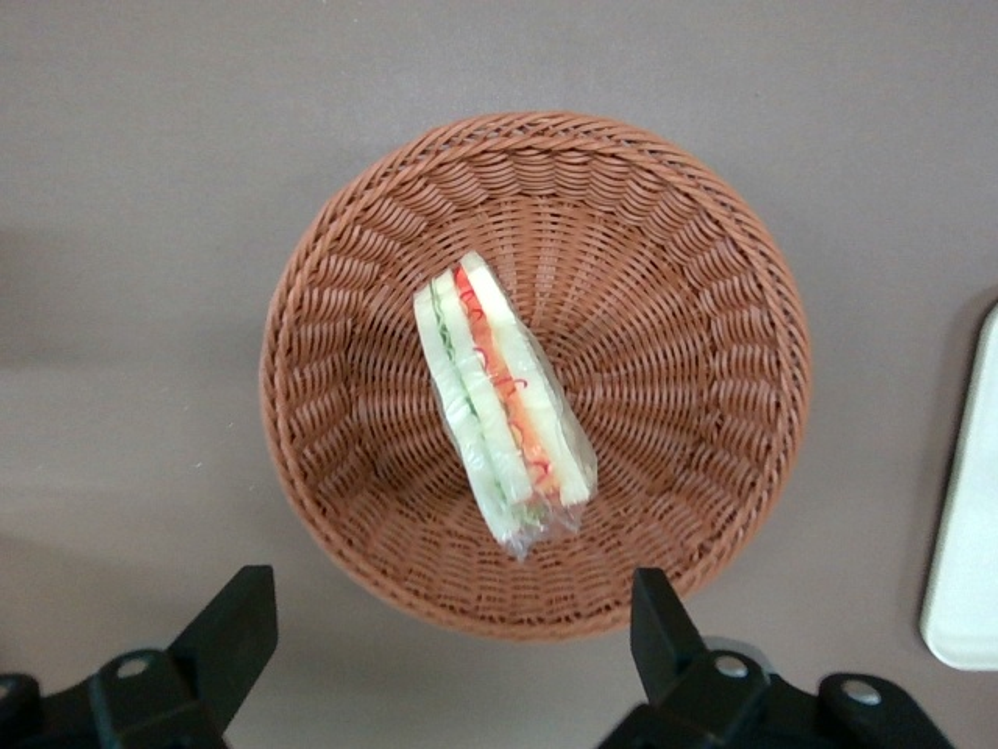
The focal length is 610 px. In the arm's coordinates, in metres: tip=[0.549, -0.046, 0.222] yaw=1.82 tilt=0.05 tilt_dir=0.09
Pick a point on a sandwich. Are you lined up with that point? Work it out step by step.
Sandwich: pixel (499, 403)
Going straight down, the gripper lands at: (476, 446)
Offset right in the image ≈ 0.011 m
Offset up in the image ≈ 0.018 m
Image right, in the arm's axes = (cos(yaw), sin(yaw)) = (cos(1.82), sin(1.82)) = (-0.247, 0.969)
Image up, in the arm's axes = (-sin(yaw), cos(yaw)) = (-0.969, -0.247)
Move = offset right * image right + offset up * image up = 0.011 * (-0.247, 0.969) + 0.018 * (-0.969, -0.247) = (-0.020, 0.006) m
Goal = tip + move = (0.549, -0.046) + (-0.020, 0.006) = (0.529, -0.040) m
Length of the move = sqrt((-0.020)^2 + 0.006^2) = 0.021 m
Lined up (within 0.02 m)? 0.021 >= 0.02, so no
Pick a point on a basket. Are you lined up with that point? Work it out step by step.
Basket: pixel (671, 375)
Going straight down, the gripper lands at: (476, 446)
Offset right in the image ≈ 0.111 m
Offset up in the image ≈ 0.012 m
Image right, in the arm's axes = (cos(yaw), sin(yaw)) = (cos(1.82), sin(1.82)) = (-0.247, 0.969)
Image up, in the arm's axes = (-sin(yaw), cos(yaw)) = (-0.969, -0.247)
Move = offset right * image right + offset up * image up = 0.111 * (-0.247, 0.969) + 0.012 * (-0.969, -0.247) = (-0.039, 0.105) m
Goal = tip + move = (0.549, -0.046) + (-0.039, 0.105) = (0.510, 0.059) m
Length of the move = sqrt((-0.039)^2 + 0.105^2) = 0.112 m
Lined up (within 0.02 m)? 0.112 >= 0.02, so no
